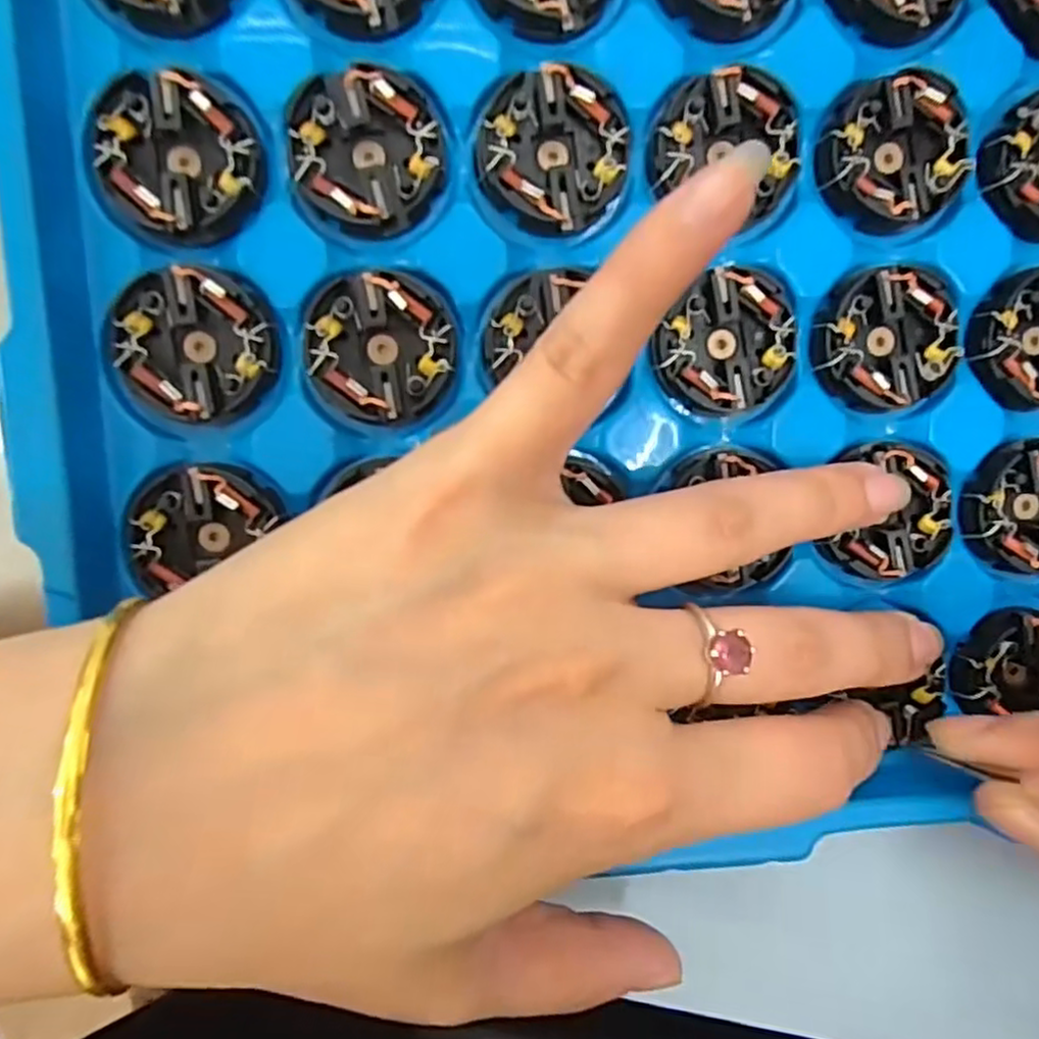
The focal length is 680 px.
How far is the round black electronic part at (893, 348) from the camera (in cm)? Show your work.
Edges: (809, 345), (959, 344)
Actual size ≈ 3.4 cm
Size in pixels = √((959 − 809)² + (345 − 344)²) = 150 px
Depth = focal length × actual size ÷ size in pixels = 680 × 3.4 ÷ 150 = 15.4 cm
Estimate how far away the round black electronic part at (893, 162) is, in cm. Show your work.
Edges: (893, 73), (892, 235)
Actual size ≈ 3.6 cm
Size in pixels = √((893 − 892)² + (235 − 73)²) = 162 px
Depth = focal length × actual size ÷ size in pixels = 680 × 3.6 ÷ 162 = 15.1 cm
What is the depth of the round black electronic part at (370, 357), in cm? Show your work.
Edges: (379, 270), (379, 426)
Actual size ≈ 3.3 cm
Size in pixels = 426 − 270 = 156 px
Depth = focal length × actual size ÷ size in pixels = 680 × 3.3 ÷ 156 = 14.4 cm
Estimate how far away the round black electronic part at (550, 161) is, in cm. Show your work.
Edges: (550, 63), (550, 238)
Actual size ≈ 3.7 cm
Size in pixels = 238 − 63 = 175 px
Depth = focal length × actual size ÷ size in pixels = 680 × 3.7 ÷ 175 = 14.4 cm
